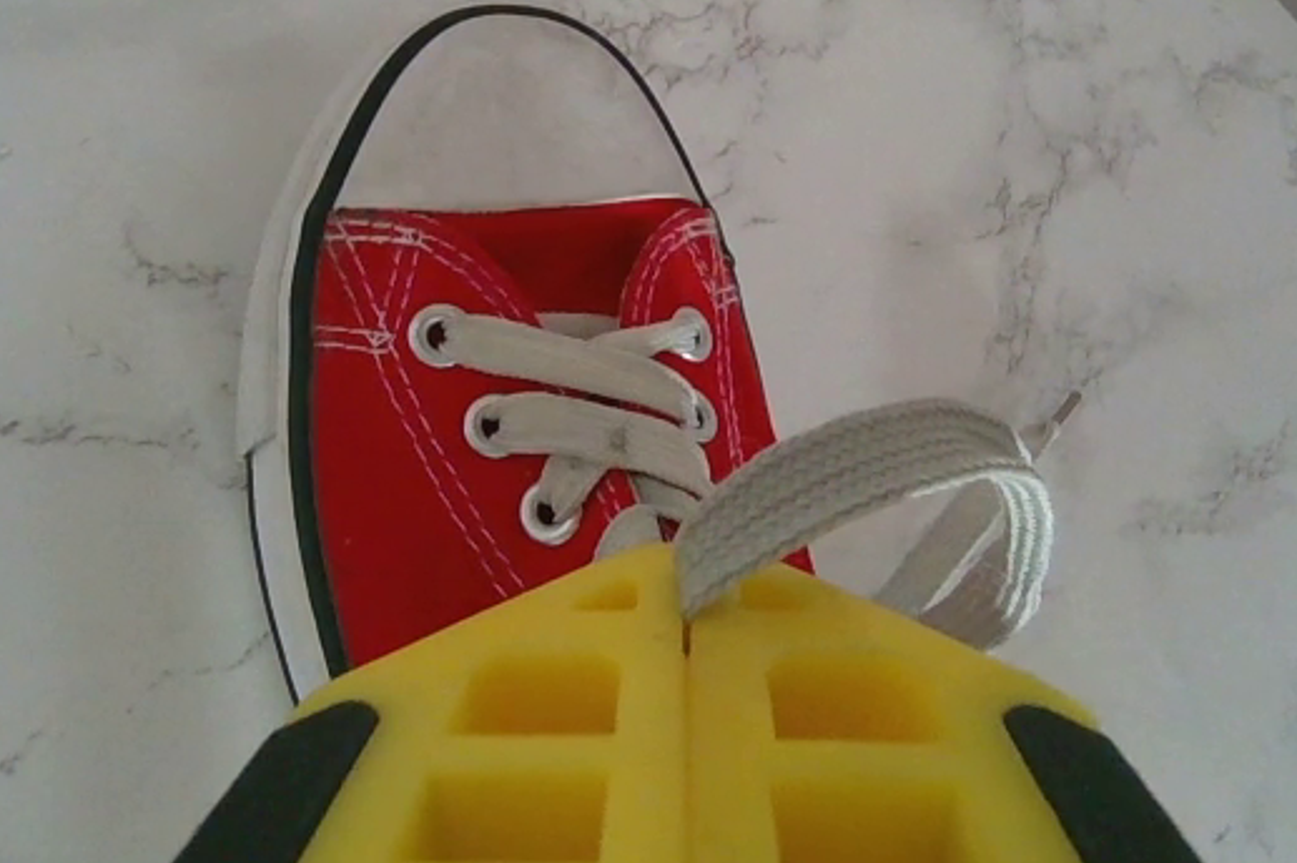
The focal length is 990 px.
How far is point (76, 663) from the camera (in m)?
0.142
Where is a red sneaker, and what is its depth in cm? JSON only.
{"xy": [497, 347], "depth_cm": 15.1}
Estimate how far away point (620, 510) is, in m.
0.139
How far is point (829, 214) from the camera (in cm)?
26.3
